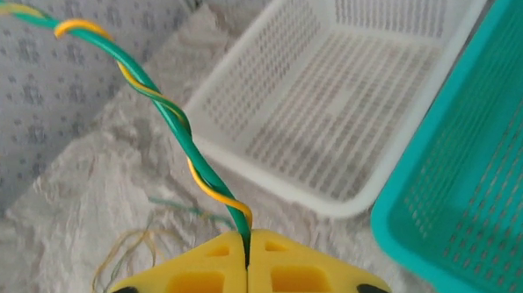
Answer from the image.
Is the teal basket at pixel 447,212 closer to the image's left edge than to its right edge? No.
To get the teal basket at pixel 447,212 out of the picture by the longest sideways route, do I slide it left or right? Left.
